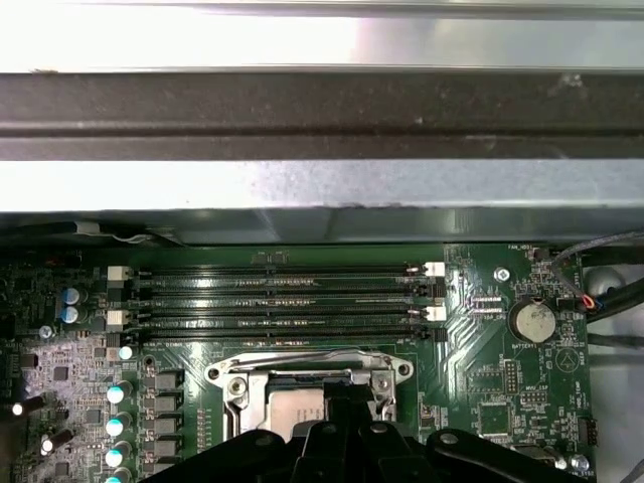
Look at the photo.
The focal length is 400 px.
Prompt: I need to know which of point x=142, y=439 and point x=251, y=183 is farther from the camera. Return JSON.
Response: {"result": "point x=142, y=439"}

Prompt: I need to know which of point x=289, y=463 and point x=384, y=326 is farther from the camera. Return JSON.
Response: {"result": "point x=384, y=326"}

Prompt: I need to know which of point x=211, y=314 and point x=46, y=228 is farther from the camera. Return JSON.
Response: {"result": "point x=211, y=314"}

Prompt: Point x=142, y=439 and point x=46, y=228: distance (millimetres)? Return JSON.
Response: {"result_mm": 111}

Prompt: Estimate how far from the lens point x=599, y=457 is. In millimetres, please. Return JSON.
Response: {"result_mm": 211}

